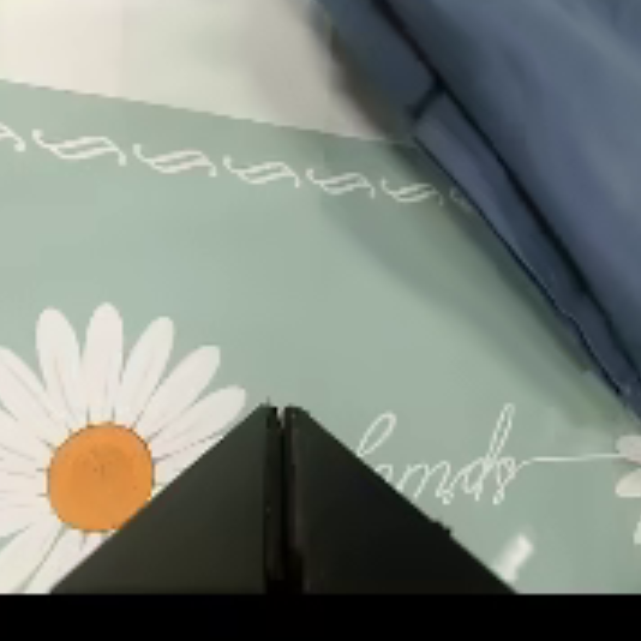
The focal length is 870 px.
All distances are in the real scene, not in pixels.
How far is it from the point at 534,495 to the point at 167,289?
0.198 metres

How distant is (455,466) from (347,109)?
157 millimetres

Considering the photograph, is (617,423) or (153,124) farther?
(617,423)

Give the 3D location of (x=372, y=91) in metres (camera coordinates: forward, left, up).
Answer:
(0.350, -0.021, 0.093)

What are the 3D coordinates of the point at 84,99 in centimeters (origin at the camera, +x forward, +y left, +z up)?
(29.3, 8.1, 7.6)

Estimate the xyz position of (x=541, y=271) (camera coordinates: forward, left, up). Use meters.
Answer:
(0.370, -0.094, 0.021)

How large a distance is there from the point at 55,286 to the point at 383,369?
13.6 cm

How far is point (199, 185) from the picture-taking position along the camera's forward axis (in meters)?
0.314

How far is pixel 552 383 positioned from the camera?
402mm

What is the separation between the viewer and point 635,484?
0.429 meters

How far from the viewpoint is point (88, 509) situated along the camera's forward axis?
29.5 cm

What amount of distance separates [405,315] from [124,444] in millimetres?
128

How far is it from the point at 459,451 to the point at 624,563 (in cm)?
11.9

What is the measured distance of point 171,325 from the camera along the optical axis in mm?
310

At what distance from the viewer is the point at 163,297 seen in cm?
30.8

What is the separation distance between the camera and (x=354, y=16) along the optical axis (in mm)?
318

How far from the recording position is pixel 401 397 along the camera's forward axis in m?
0.360

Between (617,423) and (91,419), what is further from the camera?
(617,423)

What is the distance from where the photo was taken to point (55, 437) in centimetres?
28.9

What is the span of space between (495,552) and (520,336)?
0.316 ft
